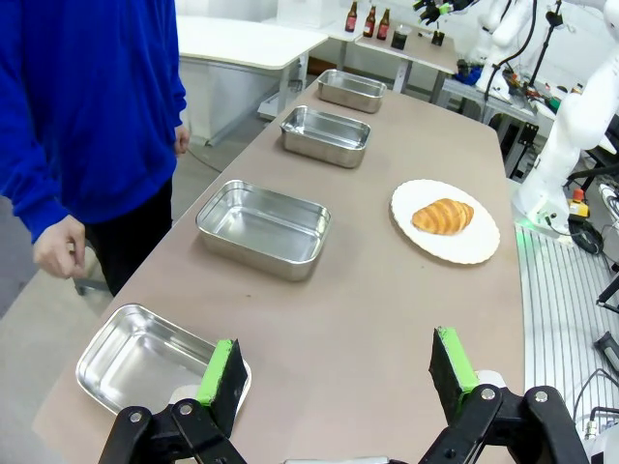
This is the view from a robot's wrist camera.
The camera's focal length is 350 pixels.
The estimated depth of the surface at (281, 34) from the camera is 1392 millimetres.
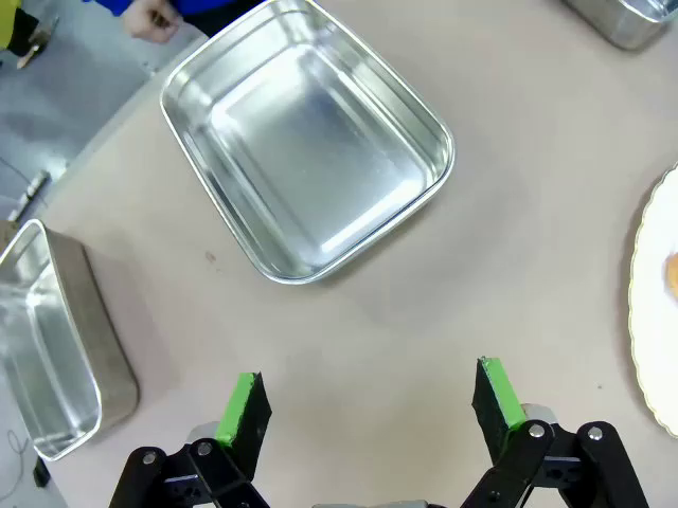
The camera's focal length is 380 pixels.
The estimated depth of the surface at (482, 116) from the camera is 243 millimetres.
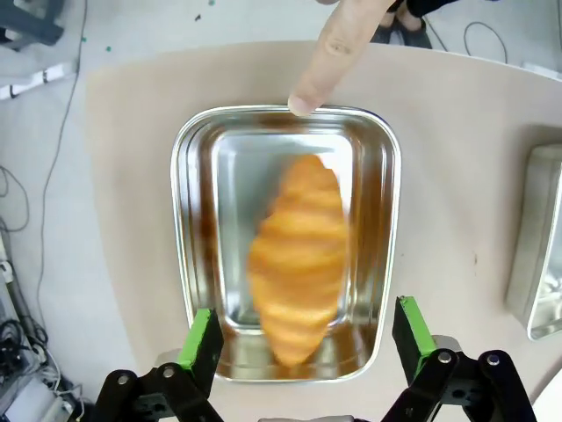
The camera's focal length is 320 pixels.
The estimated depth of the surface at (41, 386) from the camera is 1239 millimetres.
